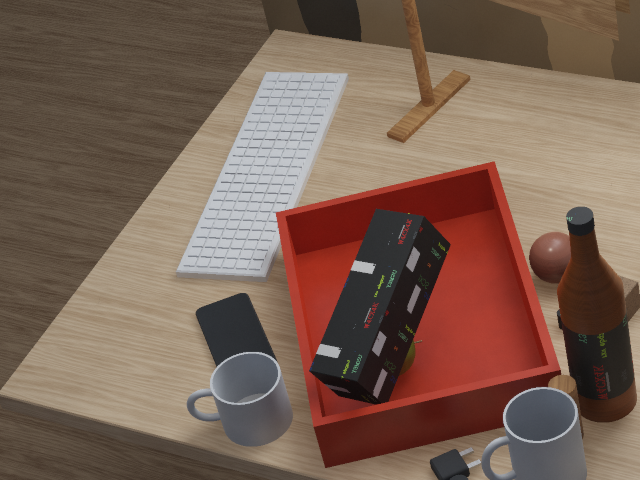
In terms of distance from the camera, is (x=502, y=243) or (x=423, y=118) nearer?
(x=502, y=243)

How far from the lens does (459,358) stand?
250.3 cm

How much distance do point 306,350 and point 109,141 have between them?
191.1cm

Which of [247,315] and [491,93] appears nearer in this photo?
[247,315]

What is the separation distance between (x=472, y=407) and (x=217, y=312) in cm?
42.5

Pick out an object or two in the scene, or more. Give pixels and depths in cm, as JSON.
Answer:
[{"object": "charger", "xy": [453, 464], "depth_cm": 235.7}, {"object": "mug", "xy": [540, 424], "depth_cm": 234.0}]

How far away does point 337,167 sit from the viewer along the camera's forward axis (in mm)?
2829

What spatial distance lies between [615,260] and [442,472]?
414 millimetres

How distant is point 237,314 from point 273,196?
0.223m

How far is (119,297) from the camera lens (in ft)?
8.903

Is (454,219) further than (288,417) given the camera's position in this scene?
Yes

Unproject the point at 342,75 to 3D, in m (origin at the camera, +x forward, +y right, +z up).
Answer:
(2.962, 0.033, 0.244)

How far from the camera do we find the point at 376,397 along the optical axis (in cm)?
238.2

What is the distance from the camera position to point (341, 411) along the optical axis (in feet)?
8.117

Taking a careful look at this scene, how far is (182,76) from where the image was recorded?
14.480ft

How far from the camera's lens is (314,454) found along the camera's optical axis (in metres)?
2.434

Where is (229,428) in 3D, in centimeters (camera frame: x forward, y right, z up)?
(245.8, -11.1, -23.2)

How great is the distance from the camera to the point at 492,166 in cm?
265.0
